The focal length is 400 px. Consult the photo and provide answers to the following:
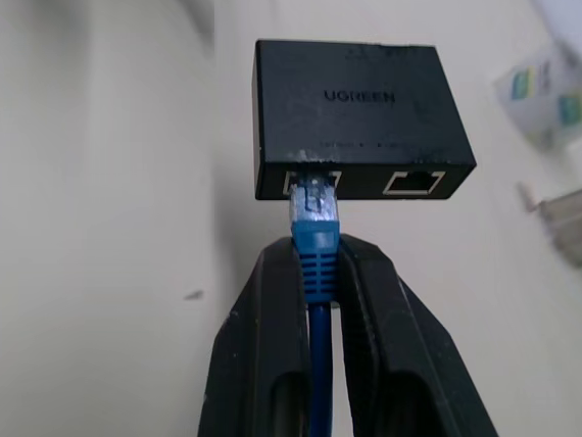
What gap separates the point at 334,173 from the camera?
0.099m

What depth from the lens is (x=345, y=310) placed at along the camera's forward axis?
0.268ft

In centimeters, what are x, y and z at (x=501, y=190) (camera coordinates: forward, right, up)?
(31.7, 16.3, 2.2)

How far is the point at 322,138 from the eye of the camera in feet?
0.321

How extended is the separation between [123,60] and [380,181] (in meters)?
0.124

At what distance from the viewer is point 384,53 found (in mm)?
115

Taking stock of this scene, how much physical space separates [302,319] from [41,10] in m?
0.164

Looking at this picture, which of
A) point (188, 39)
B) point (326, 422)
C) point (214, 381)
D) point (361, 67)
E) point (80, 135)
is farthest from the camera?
point (188, 39)

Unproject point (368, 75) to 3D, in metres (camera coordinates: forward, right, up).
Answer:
(0.110, 0.021, 0.039)

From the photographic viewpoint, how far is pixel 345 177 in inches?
3.95

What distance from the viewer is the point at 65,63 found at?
0.148 metres

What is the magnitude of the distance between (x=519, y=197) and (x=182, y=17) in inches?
11.18

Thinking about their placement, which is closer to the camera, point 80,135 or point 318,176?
point 318,176

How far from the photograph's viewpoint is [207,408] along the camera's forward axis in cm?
5.8

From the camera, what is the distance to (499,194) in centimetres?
31.2

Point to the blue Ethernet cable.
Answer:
(316, 241)

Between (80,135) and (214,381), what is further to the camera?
(80,135)

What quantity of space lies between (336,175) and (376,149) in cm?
1.1
